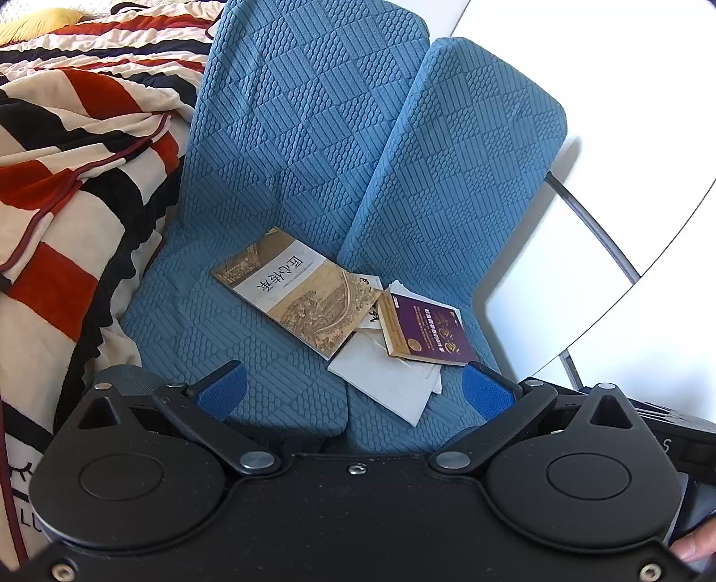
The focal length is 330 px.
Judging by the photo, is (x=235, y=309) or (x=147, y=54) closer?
(x=235, y=309)

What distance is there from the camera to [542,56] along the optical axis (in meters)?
0.670

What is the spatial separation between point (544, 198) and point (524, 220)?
0.267ft

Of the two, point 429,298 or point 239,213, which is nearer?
point 239,213

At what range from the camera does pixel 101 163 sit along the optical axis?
1.233 ft

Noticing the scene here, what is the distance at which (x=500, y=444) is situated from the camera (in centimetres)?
6.4

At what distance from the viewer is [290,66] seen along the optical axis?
0.460 meters

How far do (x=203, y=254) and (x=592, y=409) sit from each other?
630mm

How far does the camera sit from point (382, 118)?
53.2cm

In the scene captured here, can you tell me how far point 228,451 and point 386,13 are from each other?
1.961 feet

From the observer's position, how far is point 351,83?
1.611 ft

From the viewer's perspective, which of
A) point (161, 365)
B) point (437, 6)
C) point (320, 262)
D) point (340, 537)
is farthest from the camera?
point (437, 6)

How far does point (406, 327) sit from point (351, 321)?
110mm

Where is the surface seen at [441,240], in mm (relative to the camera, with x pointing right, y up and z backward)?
(182, 91, -691)

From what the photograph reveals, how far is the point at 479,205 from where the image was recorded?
644 millimetres

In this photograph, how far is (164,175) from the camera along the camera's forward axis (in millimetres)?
540

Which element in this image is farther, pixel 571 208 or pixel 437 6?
pixel 437 6

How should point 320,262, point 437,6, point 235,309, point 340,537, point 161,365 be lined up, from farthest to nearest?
1. point 437,6
2. point 320,262
3. point 235,309
4. point 161,365
5. point 340,537

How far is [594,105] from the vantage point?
1.776 feet

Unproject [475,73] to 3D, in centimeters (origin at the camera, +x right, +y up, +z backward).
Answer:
(20.3, 35.8, -46.0)

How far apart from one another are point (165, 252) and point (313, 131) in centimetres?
35.1

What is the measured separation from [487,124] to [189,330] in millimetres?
621

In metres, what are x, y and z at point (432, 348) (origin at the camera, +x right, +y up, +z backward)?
(0.146, -0.124, -0.615)
